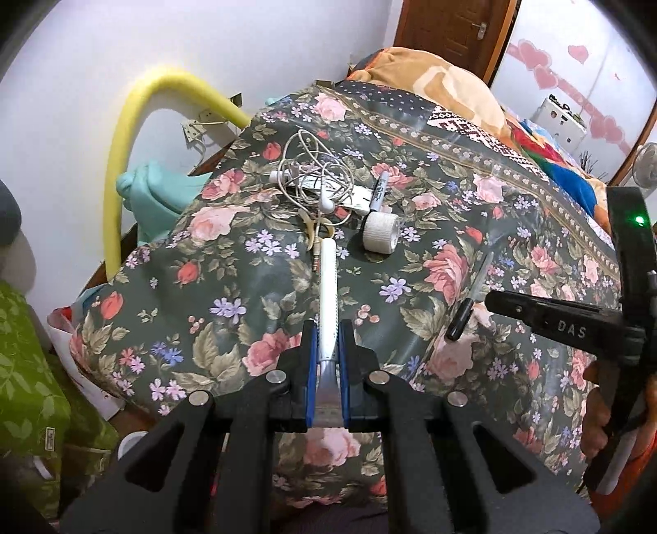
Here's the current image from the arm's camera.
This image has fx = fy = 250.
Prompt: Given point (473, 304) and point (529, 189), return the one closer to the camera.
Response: point (473, 304)

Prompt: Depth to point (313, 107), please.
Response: 31.3 cm

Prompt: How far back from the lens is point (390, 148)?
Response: 34.3 cm

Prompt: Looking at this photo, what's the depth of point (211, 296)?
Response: 18.3 cm

